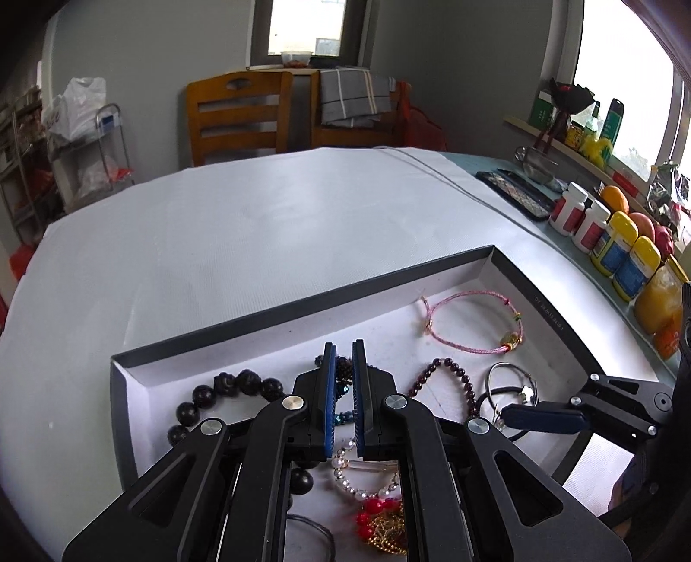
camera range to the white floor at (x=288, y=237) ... 0.25 m
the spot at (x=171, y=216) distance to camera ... 0.26 m
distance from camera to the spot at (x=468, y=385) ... 0.15 m
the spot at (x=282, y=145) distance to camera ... 0.93 m
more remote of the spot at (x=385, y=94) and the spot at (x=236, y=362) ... the spot at (x=385, y=94)
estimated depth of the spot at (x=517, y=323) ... 0.20 m
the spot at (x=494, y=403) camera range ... 0.15 m
